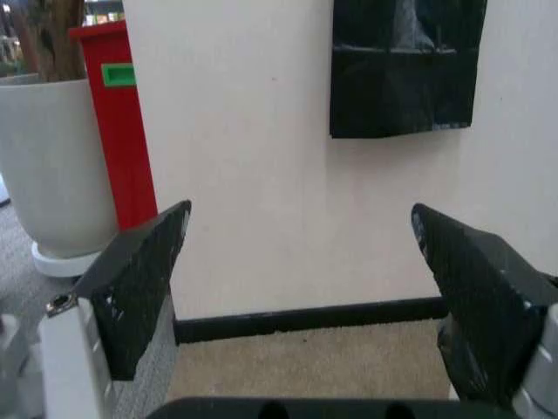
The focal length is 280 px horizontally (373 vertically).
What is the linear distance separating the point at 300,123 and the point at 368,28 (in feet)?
0.602

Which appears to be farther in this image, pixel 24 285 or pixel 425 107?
pixel 24 285

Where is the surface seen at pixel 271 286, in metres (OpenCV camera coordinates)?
(-0.014, 0.143, 0.728)

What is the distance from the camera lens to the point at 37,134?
0.744 metres

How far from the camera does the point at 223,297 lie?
0.730 metres

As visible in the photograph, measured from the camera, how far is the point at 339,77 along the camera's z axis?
52.8 cm

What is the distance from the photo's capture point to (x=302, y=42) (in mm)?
550

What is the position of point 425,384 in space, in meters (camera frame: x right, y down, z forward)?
(0.341, 0.294, 0.640)

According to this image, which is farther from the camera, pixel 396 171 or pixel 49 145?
pixel 49 145

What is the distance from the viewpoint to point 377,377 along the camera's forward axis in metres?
0.661

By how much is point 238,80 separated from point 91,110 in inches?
19.62

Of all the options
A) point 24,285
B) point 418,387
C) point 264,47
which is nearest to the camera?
point 264,47

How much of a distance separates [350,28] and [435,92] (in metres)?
0.202

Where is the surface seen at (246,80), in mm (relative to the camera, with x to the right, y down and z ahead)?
(-62, -199, 567)

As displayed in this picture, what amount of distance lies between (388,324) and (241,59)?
0.632m

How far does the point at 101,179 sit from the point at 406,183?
0.866 metres

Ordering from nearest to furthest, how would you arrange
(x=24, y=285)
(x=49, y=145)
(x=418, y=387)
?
(x=418, y=387), (x=49, y=145), (x=24, y=285)

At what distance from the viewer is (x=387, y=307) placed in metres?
0.772

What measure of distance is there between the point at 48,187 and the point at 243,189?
59.7 cm

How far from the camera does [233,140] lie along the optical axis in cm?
60.4

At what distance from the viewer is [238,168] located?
2.048ft

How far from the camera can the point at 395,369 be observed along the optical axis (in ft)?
2.203
